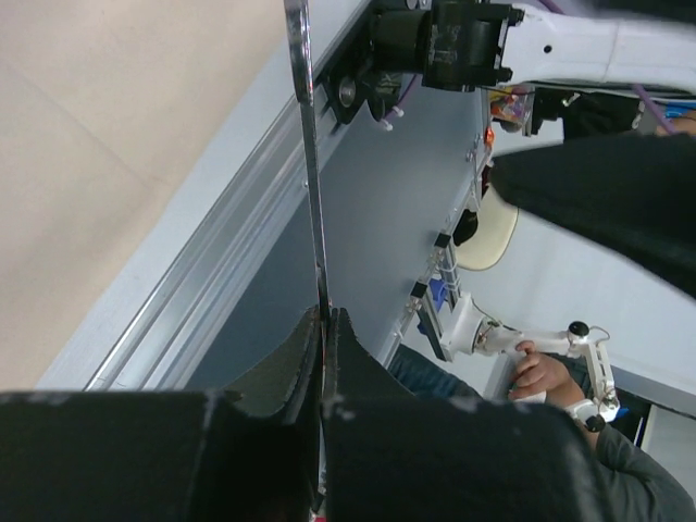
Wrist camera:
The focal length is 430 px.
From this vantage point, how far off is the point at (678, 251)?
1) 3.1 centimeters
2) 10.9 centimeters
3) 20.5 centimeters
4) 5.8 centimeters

2

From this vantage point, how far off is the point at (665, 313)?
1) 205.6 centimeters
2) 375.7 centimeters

1

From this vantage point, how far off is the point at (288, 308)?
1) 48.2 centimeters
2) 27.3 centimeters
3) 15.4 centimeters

1

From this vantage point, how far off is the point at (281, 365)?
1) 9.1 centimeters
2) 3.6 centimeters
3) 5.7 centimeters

1

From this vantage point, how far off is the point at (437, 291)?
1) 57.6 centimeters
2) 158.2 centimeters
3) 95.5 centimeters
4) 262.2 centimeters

3

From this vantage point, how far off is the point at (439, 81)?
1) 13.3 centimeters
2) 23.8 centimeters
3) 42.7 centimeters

3

